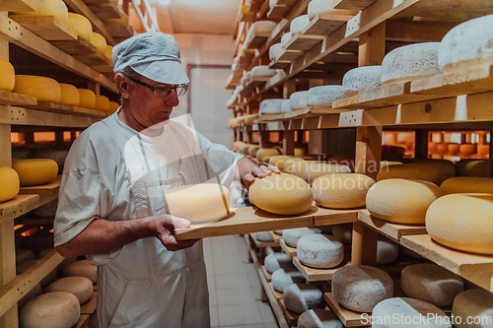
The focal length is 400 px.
**Estimate the distance between the camera and the round cheese at (401, 200). Round it.**
4 feet

**From where this photo was taken, how far away is the eyeglasses? Round it.**
4 feet

**Could you work out the distance between the round cheese at (401, 200) and the eyeglasses at (164, 89)? Round it.**
3 feet

**Camera distance of the spot at (164, 68)? Round it.**
4 feet

**Estimate the distance between the camera and the spot at (87, 191). Round it.**
4 feet

